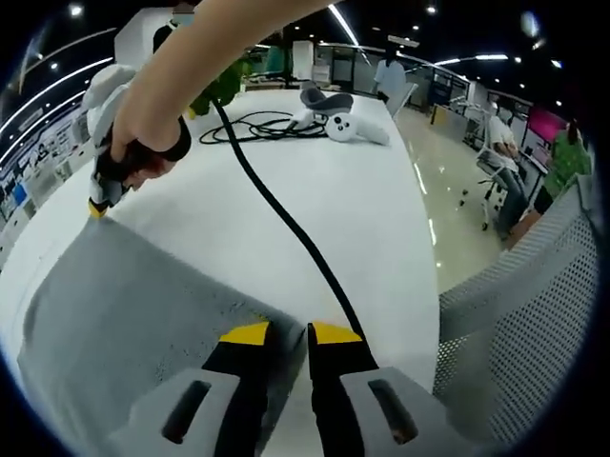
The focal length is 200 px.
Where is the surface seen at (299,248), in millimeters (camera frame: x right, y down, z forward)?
(1, 15, 181)

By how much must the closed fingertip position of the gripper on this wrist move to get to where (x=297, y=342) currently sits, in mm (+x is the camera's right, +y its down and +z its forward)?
(2, 24, -3)

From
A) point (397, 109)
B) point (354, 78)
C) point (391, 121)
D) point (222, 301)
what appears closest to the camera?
point (222, 301)

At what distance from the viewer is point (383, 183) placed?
268 millimetres

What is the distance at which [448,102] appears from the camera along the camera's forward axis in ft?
12.248

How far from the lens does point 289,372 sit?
10.6cm

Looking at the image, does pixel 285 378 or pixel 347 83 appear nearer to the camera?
pixel 285 378

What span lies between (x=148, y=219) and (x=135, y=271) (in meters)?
0.083

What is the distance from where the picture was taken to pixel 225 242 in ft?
0.601

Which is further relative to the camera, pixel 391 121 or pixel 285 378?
pixel 391 121

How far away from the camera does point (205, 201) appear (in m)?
0.230

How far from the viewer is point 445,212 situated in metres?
1.694

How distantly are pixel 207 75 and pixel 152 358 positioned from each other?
19.8 centimetres

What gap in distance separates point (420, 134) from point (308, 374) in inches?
190.53

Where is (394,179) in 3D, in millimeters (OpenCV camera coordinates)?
(147, -80, 280)

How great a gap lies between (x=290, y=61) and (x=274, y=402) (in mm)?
1777

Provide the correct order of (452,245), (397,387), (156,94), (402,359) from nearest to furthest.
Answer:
(397,387)
(156,94)
(402,359)
(452,245)

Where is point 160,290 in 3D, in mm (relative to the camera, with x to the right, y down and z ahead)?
(-120, 51, 140)

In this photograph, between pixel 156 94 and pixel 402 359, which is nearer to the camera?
pixel 156 94

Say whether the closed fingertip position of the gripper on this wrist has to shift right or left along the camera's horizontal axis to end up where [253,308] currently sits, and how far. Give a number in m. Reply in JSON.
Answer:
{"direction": "left", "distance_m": 0.031}

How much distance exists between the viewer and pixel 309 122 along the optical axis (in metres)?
0.411

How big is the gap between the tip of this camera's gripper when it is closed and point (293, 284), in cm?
3.2

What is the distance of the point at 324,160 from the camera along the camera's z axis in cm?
31.1

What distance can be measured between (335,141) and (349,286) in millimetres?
324

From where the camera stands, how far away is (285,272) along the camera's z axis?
0.162 metres

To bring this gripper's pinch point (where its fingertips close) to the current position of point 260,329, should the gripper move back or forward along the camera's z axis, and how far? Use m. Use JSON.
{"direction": "back", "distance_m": 0.029}

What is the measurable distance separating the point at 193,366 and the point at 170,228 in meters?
0.153
